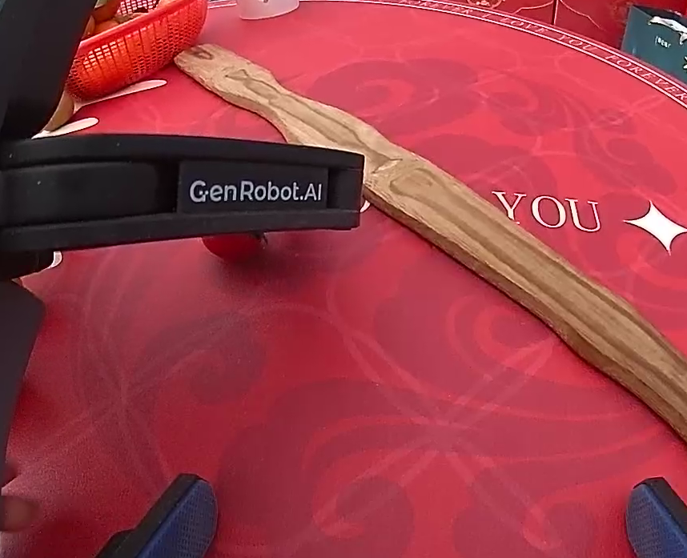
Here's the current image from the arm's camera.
Where along the depth axis is pixel (568, 449), counting from the camera? About 4.4 in
What is the distance between the camera and pixel (629, 393)? About 4.7 in
Distance, pixel (302, 170) to pixel (265, 254)? About 2.7 in
Between pixel (621, 446) and pixel (484, 174), how far is it? About 4.7 in
Length of the straight line joining pixel (502, 154) and pixel (629, 393)? About 4.6 in
